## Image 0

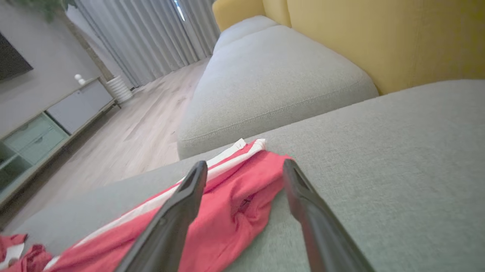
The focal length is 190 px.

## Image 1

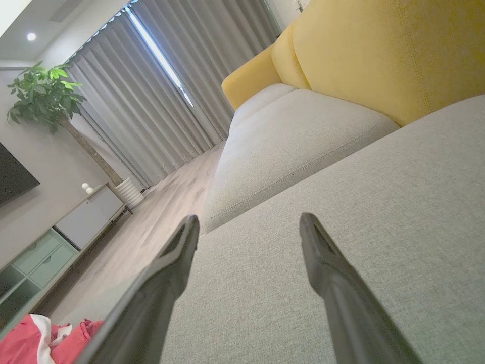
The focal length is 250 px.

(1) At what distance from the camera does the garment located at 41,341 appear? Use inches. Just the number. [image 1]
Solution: 14.4
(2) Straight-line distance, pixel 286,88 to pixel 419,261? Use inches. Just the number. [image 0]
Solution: 16.4
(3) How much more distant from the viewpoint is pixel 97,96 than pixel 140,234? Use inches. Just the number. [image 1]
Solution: 55.8
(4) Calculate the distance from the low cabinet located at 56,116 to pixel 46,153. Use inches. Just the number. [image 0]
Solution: 15.5
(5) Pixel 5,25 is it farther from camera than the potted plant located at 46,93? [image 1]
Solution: no
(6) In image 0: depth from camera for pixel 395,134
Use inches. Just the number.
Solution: 8.6
